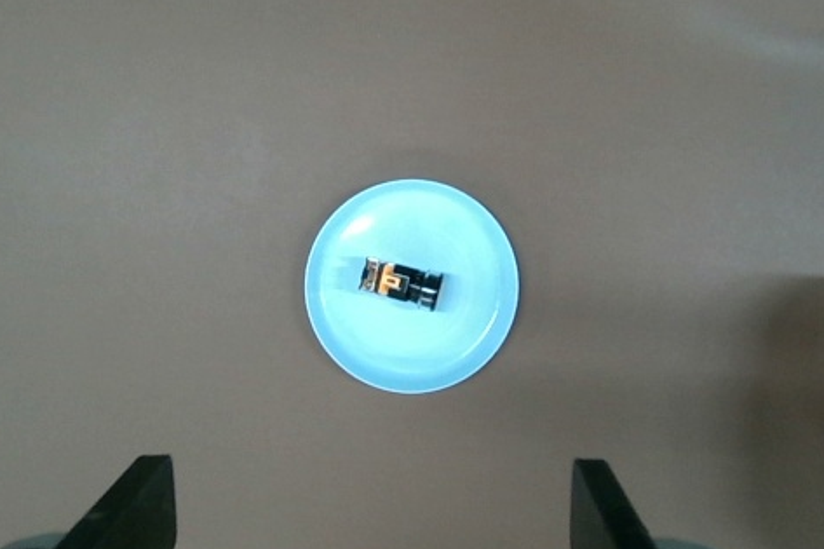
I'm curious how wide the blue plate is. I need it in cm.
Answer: approximately 18.7cm
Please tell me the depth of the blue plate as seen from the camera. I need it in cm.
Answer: approximately 60.2cm
